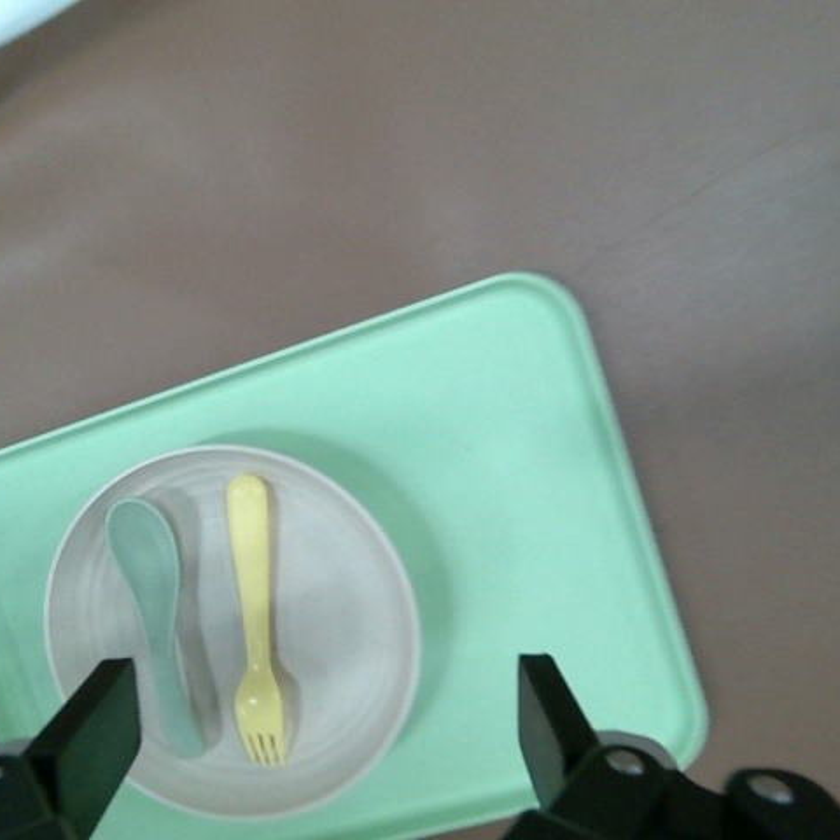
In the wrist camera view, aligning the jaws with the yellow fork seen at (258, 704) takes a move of 4.8 centimeters to the left and 10.9 centimeters down.
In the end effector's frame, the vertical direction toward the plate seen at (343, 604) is down.
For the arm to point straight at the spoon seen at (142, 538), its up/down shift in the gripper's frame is 2.1 centimeters down.
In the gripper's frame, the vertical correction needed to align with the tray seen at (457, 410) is 4.5 centimeters up.
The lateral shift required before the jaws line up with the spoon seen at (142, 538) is 10.7 centimeters to the left.
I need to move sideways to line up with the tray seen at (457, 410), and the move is 5.5 centimeters to the right.
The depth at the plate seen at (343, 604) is 35.6 centimeters.
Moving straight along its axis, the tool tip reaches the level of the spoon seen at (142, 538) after 18.6 centimeters.
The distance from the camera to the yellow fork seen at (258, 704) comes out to 35.4 centimeters.
